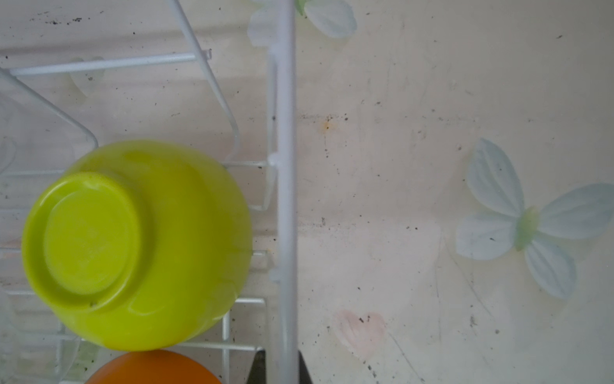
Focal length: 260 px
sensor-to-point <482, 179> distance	21.1 cm.
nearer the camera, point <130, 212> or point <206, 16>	Point <130, 212>.
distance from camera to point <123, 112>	20.9 cm.
